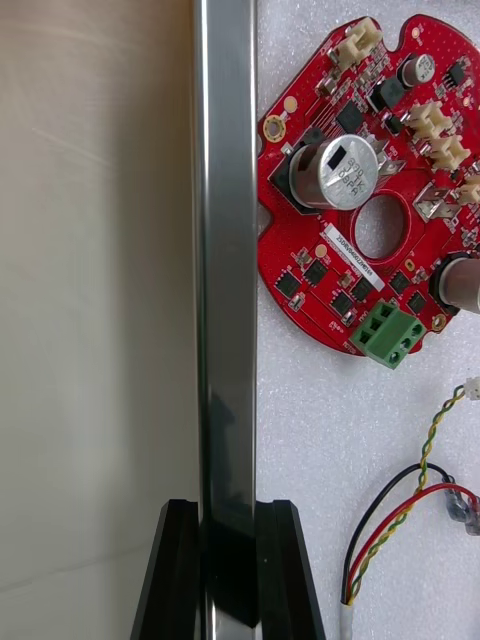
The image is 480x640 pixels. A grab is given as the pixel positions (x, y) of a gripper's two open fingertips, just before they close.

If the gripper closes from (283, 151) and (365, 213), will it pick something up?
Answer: Yes

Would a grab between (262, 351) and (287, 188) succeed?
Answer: No

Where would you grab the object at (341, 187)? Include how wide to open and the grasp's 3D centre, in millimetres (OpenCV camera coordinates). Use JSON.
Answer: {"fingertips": [[316, 107], [340, 242]], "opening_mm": 46, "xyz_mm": [34, -49, 137]}

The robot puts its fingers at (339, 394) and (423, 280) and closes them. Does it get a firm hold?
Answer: Yes

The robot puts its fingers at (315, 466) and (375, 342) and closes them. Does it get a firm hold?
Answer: No

